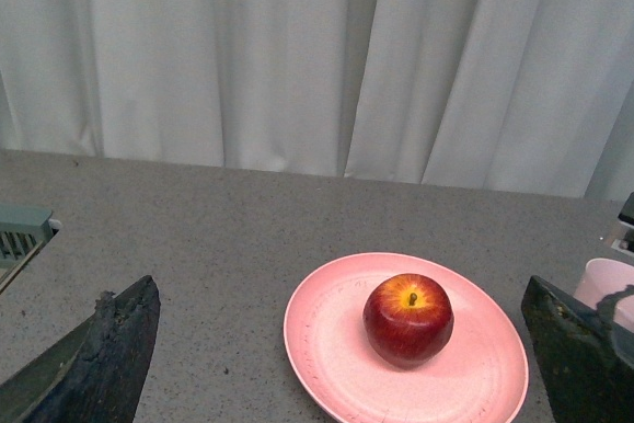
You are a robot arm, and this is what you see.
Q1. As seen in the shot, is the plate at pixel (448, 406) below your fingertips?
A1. yes

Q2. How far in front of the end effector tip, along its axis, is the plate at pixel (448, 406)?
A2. 165 millimeters

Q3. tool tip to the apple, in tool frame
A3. right by 86 millimeters, down by 198 millimeters, forward by 203 millimeters

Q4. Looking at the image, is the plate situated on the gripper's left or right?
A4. right

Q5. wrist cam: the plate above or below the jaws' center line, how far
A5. down by 273 millimeters

